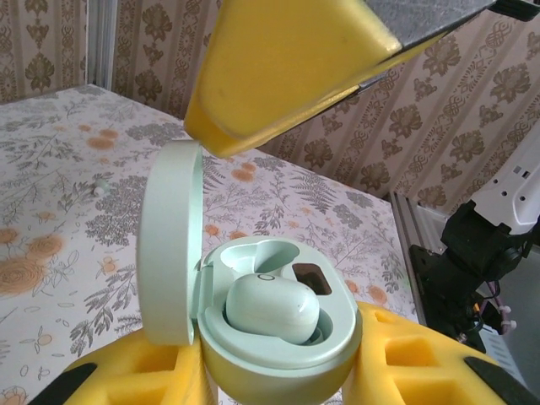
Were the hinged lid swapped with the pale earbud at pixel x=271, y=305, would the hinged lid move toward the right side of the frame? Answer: Yes
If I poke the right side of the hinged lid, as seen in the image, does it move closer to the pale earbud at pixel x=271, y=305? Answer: No
